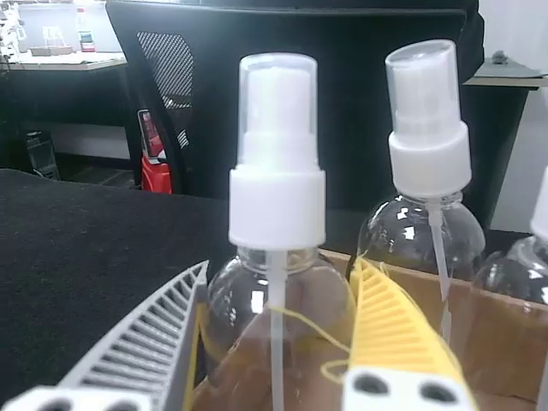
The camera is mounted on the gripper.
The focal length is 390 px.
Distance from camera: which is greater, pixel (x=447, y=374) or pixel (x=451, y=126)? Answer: pixel (x=451, y=126)
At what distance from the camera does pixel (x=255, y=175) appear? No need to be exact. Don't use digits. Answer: ten centimetres
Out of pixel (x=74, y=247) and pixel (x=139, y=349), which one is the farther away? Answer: pixel (x=74, y=247)
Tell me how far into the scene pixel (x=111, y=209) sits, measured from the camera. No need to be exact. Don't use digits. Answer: thirty-six centimetres
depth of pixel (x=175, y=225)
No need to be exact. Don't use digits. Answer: thirty-four centimetres
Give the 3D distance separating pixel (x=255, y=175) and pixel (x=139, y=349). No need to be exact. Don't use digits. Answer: five centimetres
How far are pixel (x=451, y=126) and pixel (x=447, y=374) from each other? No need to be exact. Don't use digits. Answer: eight centimetres
